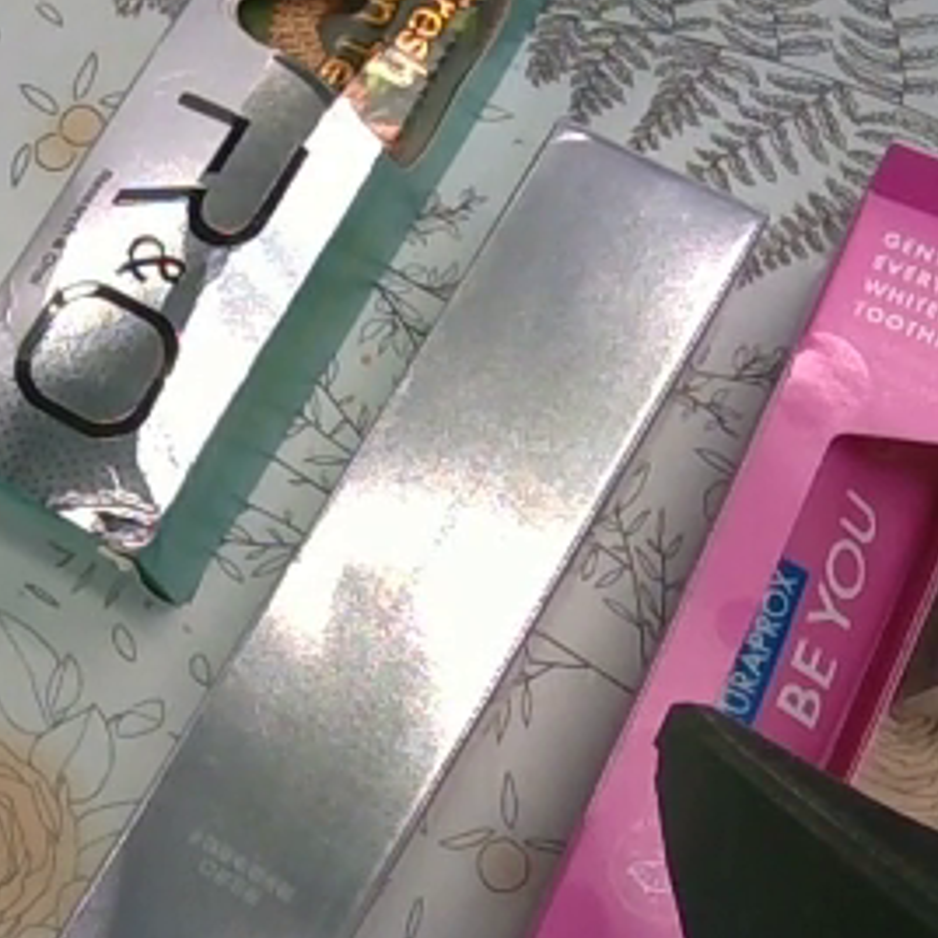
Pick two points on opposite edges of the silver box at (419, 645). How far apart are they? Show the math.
True span ≈ 3.6 cm
Endpoints: (290, 567), (493, 691)
Apparent span = √((493 − 290)² + (691 − 567)²) = 238 px
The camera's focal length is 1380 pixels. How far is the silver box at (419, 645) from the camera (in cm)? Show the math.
Depth = focal length × true span / apparent span = 1380 × 3.6 / 238 = 20.9 cm
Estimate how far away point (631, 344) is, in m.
0.214
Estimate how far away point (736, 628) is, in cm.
21.4
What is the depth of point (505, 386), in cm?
21.5
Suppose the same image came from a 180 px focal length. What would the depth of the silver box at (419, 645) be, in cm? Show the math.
Depth = focal length × true span / apparent span = 180 × 3.6 / 238 = 2.7 cm
